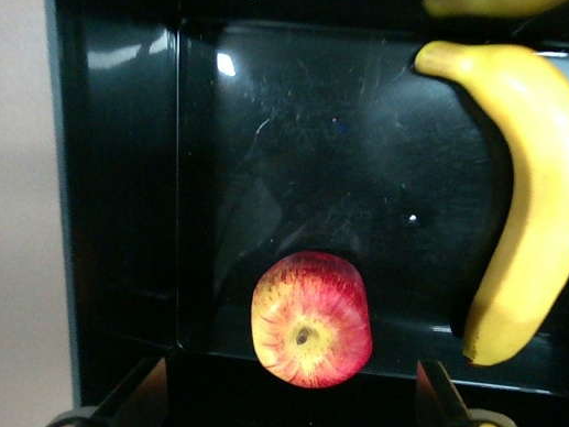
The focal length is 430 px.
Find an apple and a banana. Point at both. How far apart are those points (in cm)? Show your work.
Apple: at (310, 329), depth ~ 21.6 cm
Banana: at (543, 120), depth ~ 21.0 cm
Gap in the image plane ~ 15.6 cm
Depth gap = 21.6 - 21.0 = 0.6 cm
Total distance = sqrt(gap in the image plane**2 + depth gap**2) = sqrt(15.6**2 + 0.6**2) = 15.6 cm
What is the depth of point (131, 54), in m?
0.205
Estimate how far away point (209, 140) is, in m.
0.262
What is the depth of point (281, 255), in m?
0.276
